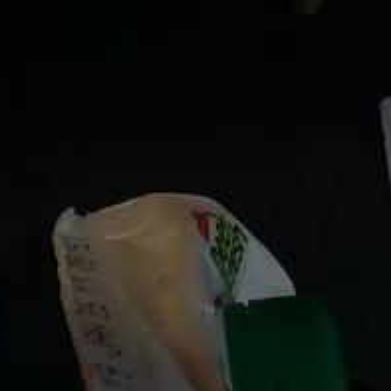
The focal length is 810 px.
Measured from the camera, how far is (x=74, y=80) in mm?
678

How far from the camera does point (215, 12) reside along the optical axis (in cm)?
68.7

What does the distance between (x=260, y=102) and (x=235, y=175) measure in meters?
0.068

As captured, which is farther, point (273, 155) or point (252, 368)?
point (273, 155)

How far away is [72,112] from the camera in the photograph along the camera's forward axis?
67.7 cm

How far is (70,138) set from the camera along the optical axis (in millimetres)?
671

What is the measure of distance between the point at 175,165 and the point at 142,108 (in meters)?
0.058

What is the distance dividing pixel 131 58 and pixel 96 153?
0.286ft

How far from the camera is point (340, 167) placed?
693 millimetres

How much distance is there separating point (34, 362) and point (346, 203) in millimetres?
300

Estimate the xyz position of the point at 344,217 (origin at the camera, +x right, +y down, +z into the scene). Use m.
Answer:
(0.132, 0.019, 0.691)

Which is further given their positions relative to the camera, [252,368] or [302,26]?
[302,26]

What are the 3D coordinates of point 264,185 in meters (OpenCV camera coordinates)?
(0.062, -0.008, 0.685)

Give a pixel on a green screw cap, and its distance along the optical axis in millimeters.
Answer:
(282, 383), 78 millimeters

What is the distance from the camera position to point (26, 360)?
659mm

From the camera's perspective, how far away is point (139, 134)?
26.65 inches

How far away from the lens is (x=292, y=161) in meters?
0.690
